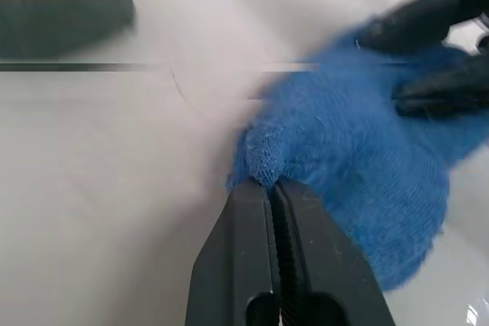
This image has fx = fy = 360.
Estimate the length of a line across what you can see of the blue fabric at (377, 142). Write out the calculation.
True span ≈ 7.5 cm
Endpoints: (280, 82), (448, 186)
Span in the image = √((448 − 280)² + (186 − 82)²) = 198 px
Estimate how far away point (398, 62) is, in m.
0.181
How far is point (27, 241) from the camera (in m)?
0.083
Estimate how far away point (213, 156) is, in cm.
11.4
